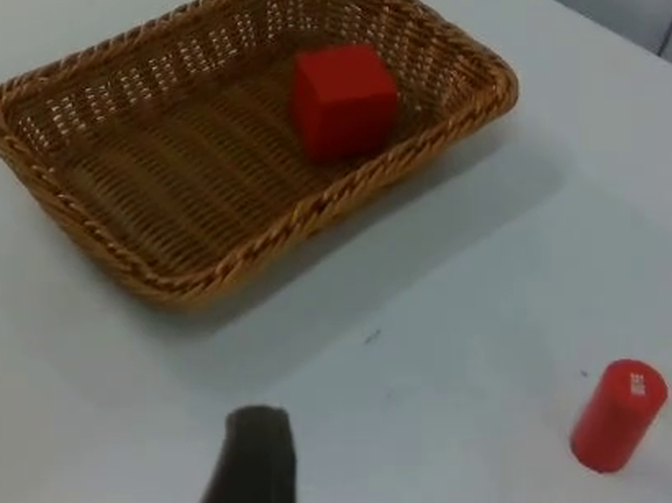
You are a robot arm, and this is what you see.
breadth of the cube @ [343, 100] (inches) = 2.8
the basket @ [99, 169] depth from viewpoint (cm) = 63.0
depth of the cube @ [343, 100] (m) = 0.602
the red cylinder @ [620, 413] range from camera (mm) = 470
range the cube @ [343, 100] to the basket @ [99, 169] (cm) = 15.8
